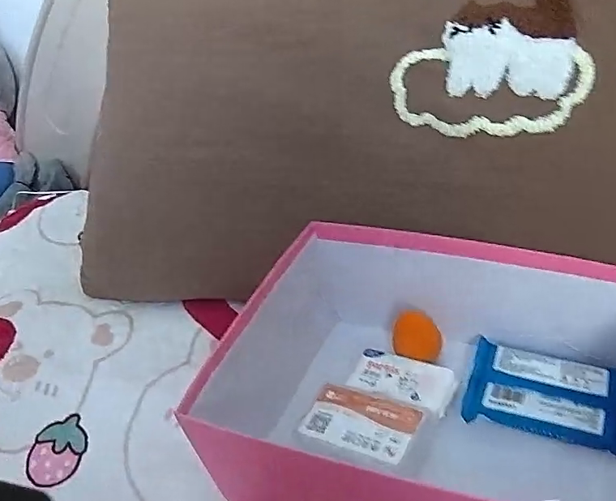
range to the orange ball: 46 cm
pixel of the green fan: no green fan visible
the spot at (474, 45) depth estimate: 40 cm
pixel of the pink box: (336, 488)
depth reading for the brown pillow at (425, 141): 43 cm
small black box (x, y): not in view
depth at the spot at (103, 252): 61 cm
